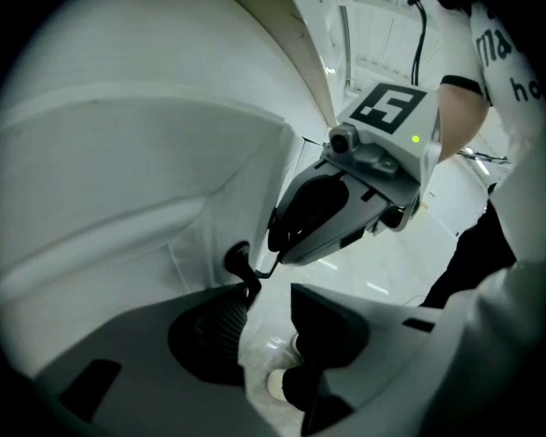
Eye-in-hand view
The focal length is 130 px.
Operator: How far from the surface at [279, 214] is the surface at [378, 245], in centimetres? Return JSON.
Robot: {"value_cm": 169.8}
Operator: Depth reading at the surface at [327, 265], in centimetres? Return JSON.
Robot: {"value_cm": 87.1}
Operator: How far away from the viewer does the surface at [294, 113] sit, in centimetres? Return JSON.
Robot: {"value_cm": 19.3}
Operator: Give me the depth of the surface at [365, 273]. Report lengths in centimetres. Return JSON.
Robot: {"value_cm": 90.0}
